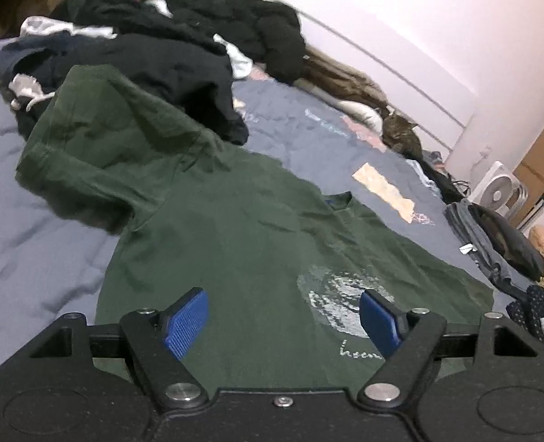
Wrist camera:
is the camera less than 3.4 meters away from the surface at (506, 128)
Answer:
Yep
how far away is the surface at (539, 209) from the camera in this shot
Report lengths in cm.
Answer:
160.6
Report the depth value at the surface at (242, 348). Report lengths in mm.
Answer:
249
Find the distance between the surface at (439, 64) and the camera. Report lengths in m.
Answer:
1.563
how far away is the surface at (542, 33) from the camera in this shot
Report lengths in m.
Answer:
1.383
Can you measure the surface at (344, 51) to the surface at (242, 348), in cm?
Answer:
163.7
